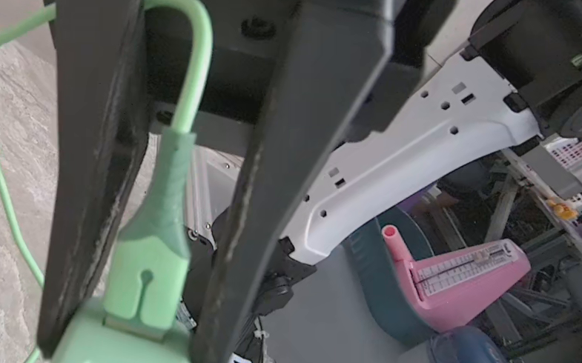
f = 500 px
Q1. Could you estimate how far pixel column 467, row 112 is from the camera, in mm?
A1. 408 mm

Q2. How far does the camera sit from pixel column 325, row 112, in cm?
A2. 11.4 cm

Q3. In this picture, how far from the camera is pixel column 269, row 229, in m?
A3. 0.110 m

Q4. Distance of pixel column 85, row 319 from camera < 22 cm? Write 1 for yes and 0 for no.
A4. 1

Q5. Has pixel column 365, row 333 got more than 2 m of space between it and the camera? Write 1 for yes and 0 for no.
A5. 0

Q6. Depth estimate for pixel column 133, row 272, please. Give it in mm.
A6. 94 mm

